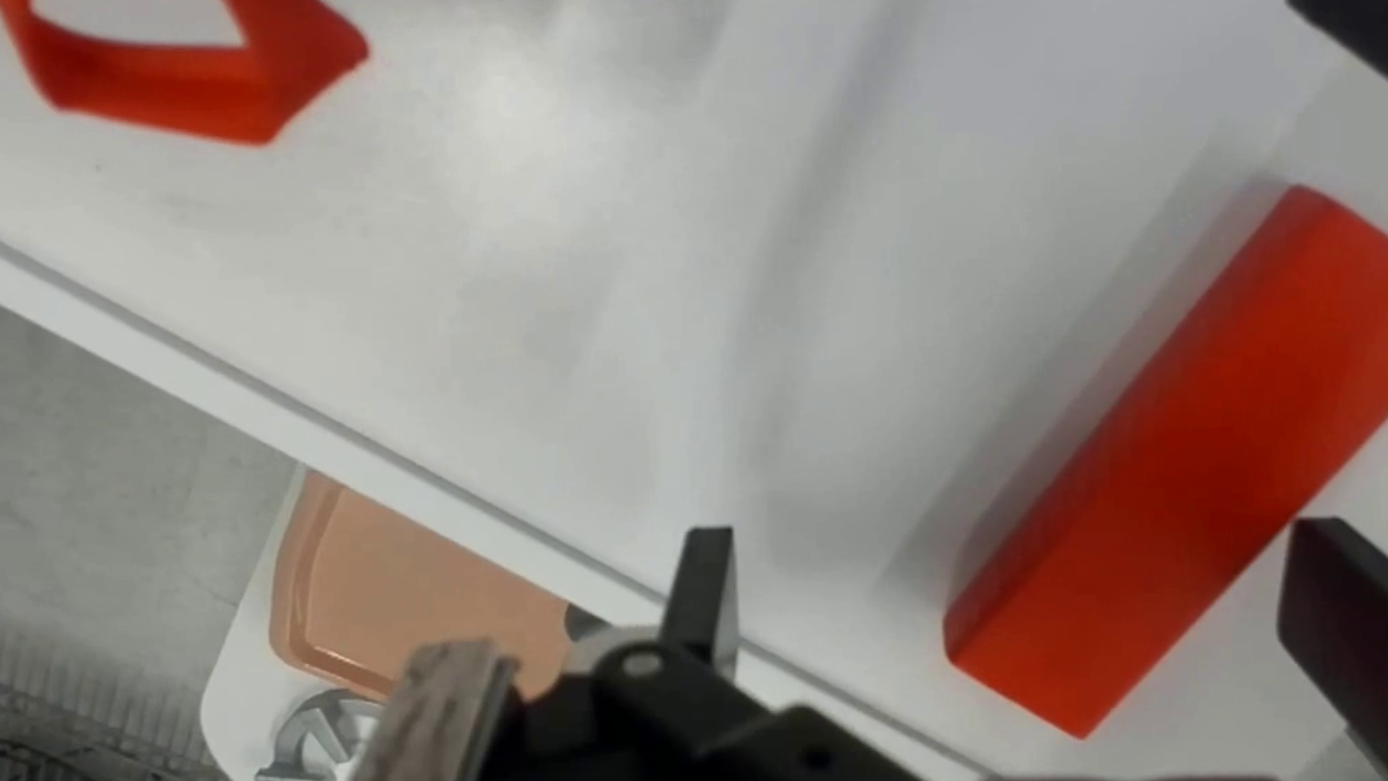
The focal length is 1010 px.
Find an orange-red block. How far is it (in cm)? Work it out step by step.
Location: (1326, 321)
Opposite edges: (1118, 401), (1279, 531)
Size in pixels = √((1279 - 1118)² + (531 - 401)²) = 207 px
True size ≈ 3.2 cm
Distance from the camera = focal length × true size / size in pixels = 1010 × 3.2 / 207 = 15.6 cm
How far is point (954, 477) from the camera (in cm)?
17.1
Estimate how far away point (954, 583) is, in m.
0.179
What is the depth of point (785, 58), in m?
0.146
